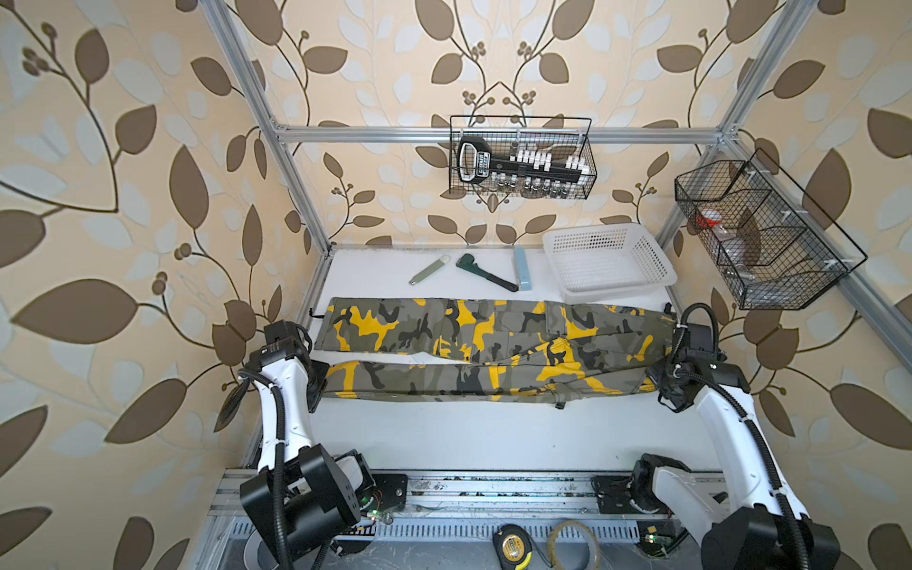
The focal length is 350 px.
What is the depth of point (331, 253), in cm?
124.2
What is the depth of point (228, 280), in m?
0.794
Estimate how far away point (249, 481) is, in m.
0.395
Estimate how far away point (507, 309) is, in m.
1.067
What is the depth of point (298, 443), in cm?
42.5
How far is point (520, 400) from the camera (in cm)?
80.0
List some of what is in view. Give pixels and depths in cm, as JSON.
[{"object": "pale green utility knife", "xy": [428, 270], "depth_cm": 116.4}]
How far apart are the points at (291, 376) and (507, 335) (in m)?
0.615
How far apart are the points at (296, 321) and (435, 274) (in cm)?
45.9
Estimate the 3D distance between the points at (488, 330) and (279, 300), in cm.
61.1
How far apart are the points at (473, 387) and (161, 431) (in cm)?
62.2
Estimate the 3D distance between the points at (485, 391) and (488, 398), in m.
0.102
